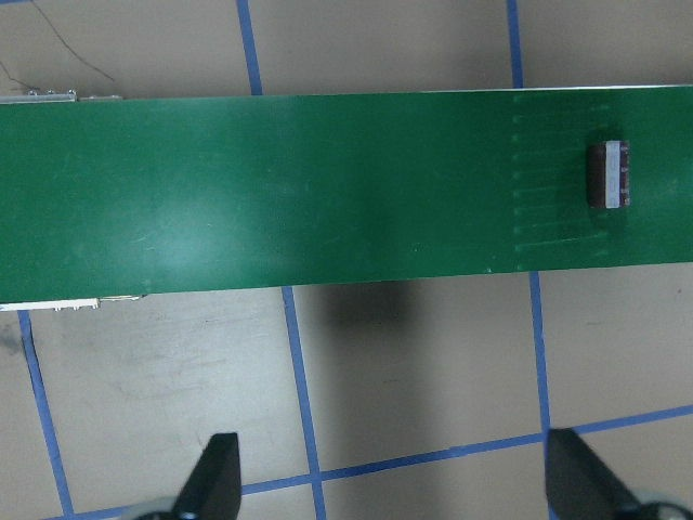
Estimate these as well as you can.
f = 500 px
Q1. How far is the spot at pixel (519, 234) from where the picture was taken? Use inches. A rough figure will do.
A1. 17

Q2. From the camera, how far is the spot at pixel (407, 309)? Use inches. A rough figure will do.
A2. 19

Q3. Looking at this photo, what's the depth of the spot at pixel (296, 486)? Use inches. A rough figure will do.
A3. 20

Q4. What's the depth to the spot at pixel (195, 417)? Use inches. A rough figure will do.
A4. 19

Q5. depth of the spot at pixel (531, 33)
Use inches. A rough figure will do.
A5. 18

